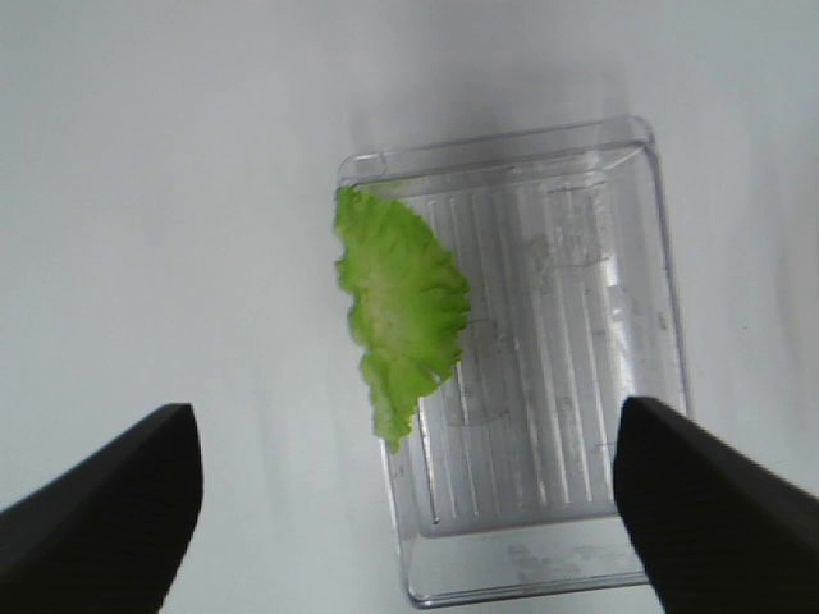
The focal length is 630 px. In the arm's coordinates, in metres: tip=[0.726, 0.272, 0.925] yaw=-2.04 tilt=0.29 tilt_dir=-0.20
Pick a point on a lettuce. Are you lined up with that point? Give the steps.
Lettuce: pixel (402, 278)
Going straight down, the gripper lands at: (428, 313)
Offset right in the image ≈ -0.013 m
Offset up in the image ≈ 0.017 m
Image right, in the arm's axes = (cos(yaw), sin(yaw)) = (cos(-2.04), sin(-2.04)) = (-0.452, -0.892)
Image up, in the arm's axes = (-sin(yaw), cos(yaw)) = (0.892, -0.452)
Move = offset right × image right + offset up × image up = -0.013 × (-0.452, -0.892) + 0.017 × (0.892, -0.452) = (0.021, 0.004) m
New position = tip + move = (0.726, 0.272) + (0.021, 0.004) = (0.747, 0.276) m
Length of the move = √(0.021² + 0.004²) = 0.021 m
Lined up (within 0.02 m)? 0.021 ≥ 0.02, so no
